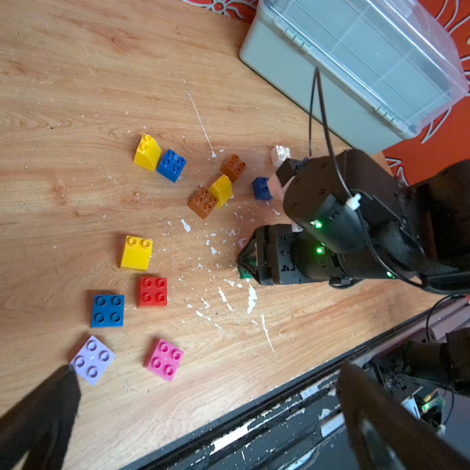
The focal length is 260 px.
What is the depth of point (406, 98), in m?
0.503
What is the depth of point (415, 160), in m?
0.687
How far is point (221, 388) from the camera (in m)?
0.323
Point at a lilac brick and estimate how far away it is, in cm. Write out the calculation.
Pixel: (93, 359)
Endpoints: (79, 350), (105, 370)
Span in the image = √((105 - 79)² + (370 - 350)²) = 33 px
Physical span ≈ 3.2 cm
Distance from the camera = focal length × physical span / span in the image = 260 × 3.2 / 33 = 25.2 cm
